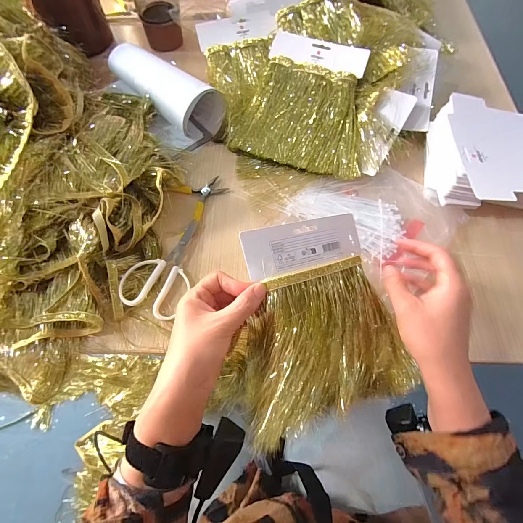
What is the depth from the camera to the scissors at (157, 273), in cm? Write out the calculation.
Edges: (199, 223), (151, 313)
Real size parallel to the image plane ≈ 13.8 cm
Size in the image = √((199 − 151)² + (313 − 223)²) = 102 px
Focal length ≈ 310 px
Distance from the camera = focal length × real size / size in the image = 310 × 13.8 / 102 = 41.9 cm
